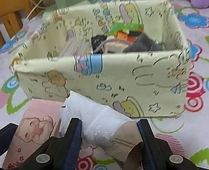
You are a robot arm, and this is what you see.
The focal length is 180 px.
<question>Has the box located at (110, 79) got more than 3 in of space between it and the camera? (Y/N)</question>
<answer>Y.</answer>
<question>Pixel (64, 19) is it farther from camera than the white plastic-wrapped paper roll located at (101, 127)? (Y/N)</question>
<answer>Y.</answer>
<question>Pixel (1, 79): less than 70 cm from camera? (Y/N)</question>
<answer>Y.</answer>
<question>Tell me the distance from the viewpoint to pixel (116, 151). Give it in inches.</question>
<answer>4.2 in.</answer>
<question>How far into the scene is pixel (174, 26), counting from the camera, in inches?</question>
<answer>7.5 in.</answer>
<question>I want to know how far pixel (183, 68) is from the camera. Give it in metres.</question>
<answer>0.156 m.</answer>
